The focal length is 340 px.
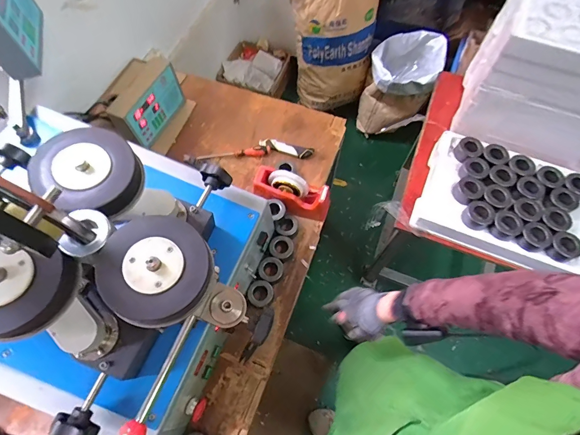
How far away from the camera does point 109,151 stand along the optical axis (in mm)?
469

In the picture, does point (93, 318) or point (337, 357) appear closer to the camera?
point (93, 318)

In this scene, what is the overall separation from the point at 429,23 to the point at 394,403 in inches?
82.99

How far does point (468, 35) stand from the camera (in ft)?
5.07

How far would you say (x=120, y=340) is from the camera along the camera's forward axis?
20.51 inches

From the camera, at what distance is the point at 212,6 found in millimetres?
1553

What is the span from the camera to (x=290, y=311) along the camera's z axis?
81.5 cm

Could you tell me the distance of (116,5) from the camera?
1052 mm

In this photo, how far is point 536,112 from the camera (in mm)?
817

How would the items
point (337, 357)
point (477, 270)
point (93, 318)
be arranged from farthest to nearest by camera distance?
point (337, 357)
point (477, 270)
point (93, 318)

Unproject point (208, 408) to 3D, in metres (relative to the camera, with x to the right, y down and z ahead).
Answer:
(-0.173, 0.405, 0.715)

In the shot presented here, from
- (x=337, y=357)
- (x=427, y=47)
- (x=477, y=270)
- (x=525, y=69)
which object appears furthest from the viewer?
(x=427, y=47)

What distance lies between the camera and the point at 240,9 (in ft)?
5.58

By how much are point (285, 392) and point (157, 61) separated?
1172 mm

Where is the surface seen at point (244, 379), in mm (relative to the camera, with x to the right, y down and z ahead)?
(-101, 356, 739)

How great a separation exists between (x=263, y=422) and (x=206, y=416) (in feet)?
1.97

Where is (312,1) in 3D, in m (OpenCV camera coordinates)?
(0.092, -0.884, 1.373)

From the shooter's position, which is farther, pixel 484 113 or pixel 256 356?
pixel 484 113

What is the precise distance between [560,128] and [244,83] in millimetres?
1341

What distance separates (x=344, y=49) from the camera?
152.7 centimetres

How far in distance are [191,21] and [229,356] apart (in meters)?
1.38

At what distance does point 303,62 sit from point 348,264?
1.00m

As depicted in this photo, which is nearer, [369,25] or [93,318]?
[93,318]
